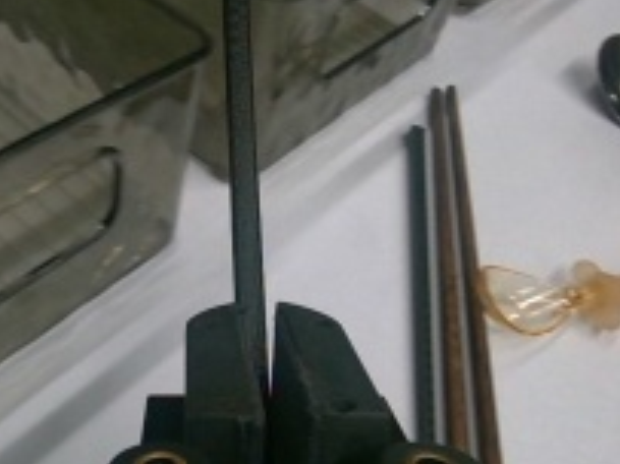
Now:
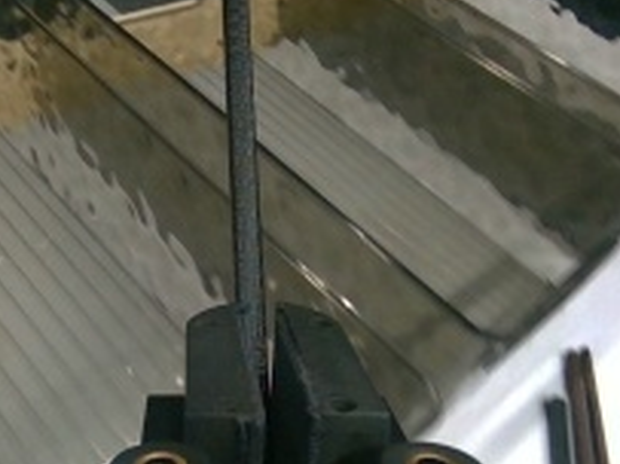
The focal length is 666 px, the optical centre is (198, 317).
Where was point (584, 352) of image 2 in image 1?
[451, 91]
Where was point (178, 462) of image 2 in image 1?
on the gripper
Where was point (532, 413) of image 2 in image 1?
[390, 148]
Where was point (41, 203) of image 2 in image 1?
out of view
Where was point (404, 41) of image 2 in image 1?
out of view
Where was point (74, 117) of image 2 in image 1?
out of view
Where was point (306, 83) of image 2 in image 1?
out of view
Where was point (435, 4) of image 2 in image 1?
out of view
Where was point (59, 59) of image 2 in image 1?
out of view
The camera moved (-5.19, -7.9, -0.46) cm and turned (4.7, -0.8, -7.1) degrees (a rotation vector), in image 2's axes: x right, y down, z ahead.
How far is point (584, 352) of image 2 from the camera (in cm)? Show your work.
Match in image 1: (451, 91)
Lens distortion: small
With the camera's turn undone = (451, 91) rotated by (-4.7, 0.8, 7.1) degrees = (478, 182)
Parallax in y = 182 - 352 = -170 px
Pixels from centre = 182 - 317 = -135 px
Depth = (focal length * move down - pixels from centre * move ahead) / parallax = (666 * (-7.9) - (-135) * (-0.46)) / (-170) = (-5261.4 - 62.1) / (-170) = -5323.5 / (-170) = 31.3 cm
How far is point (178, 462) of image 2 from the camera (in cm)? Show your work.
Match in image 1: it moves with the camera, so can't triangulate
Depth by eye ≈ 7.2 cm
